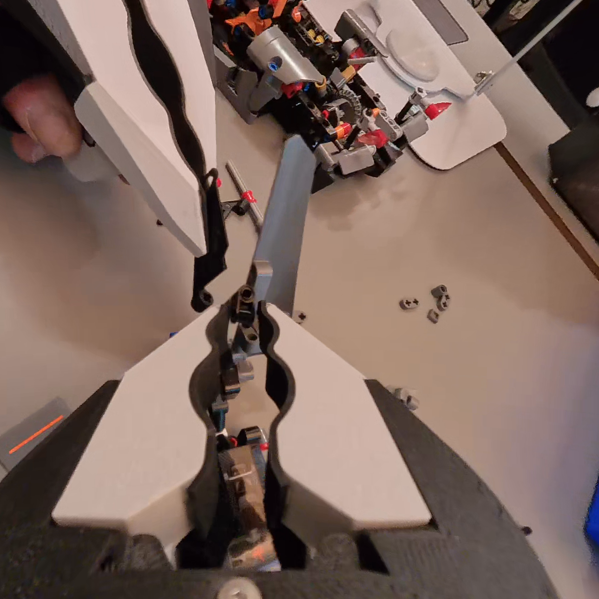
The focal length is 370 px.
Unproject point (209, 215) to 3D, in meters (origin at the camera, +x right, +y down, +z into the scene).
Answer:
(-0.037, -0.031, 0.146)

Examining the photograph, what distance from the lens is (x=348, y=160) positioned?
0.26 metres

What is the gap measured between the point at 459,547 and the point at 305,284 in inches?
7.59

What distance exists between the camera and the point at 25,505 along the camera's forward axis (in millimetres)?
54

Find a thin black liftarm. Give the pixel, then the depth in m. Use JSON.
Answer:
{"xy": [211, 234], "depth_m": 0.149}

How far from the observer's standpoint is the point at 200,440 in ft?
0.23

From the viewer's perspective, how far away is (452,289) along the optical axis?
1.031 ft

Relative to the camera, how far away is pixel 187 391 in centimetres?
8.4

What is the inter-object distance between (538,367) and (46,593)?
0.36 meters

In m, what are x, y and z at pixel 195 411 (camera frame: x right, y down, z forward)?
(-0.024, 0.026, 0.080)

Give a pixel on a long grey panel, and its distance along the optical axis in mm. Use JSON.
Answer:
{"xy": [283, 215], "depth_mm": 156}

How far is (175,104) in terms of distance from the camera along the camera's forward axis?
5.68 inches

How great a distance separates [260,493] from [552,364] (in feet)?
0.94

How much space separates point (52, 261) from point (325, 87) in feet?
0.71

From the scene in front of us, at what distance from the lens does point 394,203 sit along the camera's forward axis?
12.73 inches

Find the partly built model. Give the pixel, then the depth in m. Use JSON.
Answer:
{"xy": [304, 61], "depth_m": 0.255}

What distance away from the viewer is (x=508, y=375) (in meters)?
0.30
